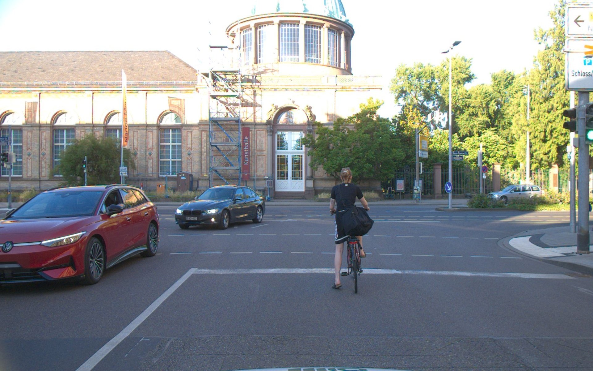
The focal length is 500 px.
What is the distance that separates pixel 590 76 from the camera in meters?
11.2

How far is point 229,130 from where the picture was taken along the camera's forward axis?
44712mm

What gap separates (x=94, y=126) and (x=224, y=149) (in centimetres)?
1228

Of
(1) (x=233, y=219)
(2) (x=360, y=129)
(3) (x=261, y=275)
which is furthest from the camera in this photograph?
(2) (x=360, y=129)

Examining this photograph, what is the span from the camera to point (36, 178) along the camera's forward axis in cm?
4589

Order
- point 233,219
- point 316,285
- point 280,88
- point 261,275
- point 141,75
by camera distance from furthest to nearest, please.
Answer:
point 141,75 → point 280,88 → point 233,219 → point 261,275 → point 316,285

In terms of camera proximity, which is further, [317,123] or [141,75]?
[141,75]

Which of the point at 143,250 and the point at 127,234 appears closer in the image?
the point at 127,234

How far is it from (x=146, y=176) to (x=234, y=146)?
8.59 meters

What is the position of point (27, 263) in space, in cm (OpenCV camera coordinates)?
(-405, 115, 738)

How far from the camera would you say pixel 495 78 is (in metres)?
75.1

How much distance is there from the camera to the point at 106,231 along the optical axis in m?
8.38

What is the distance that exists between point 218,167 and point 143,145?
819cm

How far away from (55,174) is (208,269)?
36.8 meters

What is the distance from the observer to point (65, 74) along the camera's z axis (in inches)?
1900

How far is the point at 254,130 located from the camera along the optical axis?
44.8 m

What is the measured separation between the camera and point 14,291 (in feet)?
24.7

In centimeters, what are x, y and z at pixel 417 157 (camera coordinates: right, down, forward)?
(1107, -223, 4748)

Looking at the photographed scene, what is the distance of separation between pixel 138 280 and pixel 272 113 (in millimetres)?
36925

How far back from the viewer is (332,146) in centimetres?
4480

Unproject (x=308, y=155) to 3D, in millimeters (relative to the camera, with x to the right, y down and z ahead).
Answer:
(558, -2149, 41720)

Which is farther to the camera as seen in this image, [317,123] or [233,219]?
[317,123]

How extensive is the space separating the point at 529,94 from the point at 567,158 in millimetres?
6661
